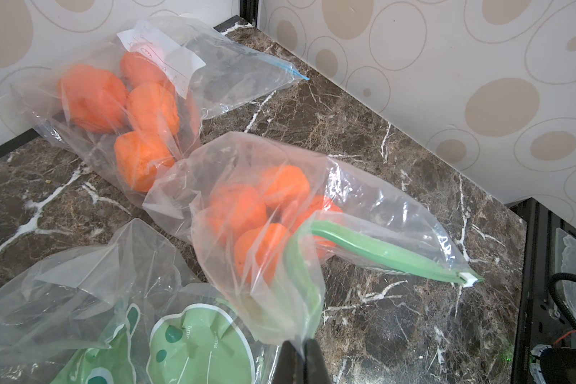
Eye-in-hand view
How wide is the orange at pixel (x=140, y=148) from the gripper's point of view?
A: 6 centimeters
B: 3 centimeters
A
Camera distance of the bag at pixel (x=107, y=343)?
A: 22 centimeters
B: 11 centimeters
A
